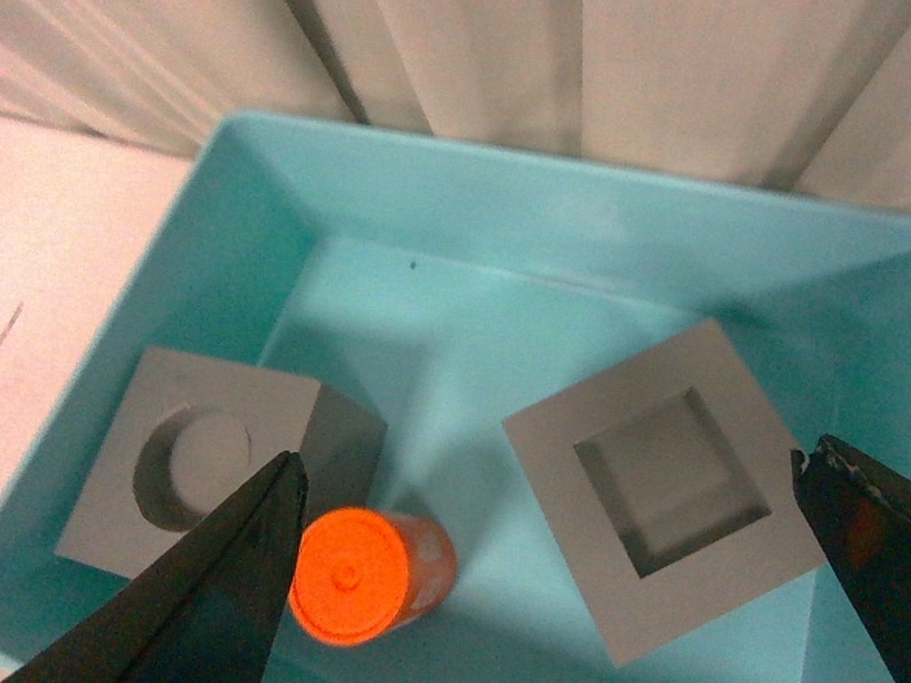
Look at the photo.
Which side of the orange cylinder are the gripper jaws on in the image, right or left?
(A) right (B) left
(A)
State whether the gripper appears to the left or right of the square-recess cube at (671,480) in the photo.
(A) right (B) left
(B)
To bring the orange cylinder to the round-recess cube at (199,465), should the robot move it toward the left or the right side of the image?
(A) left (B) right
(A)
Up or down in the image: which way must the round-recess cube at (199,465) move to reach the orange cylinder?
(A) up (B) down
(B)
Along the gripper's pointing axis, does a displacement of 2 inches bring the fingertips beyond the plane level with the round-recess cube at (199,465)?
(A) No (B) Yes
(A)
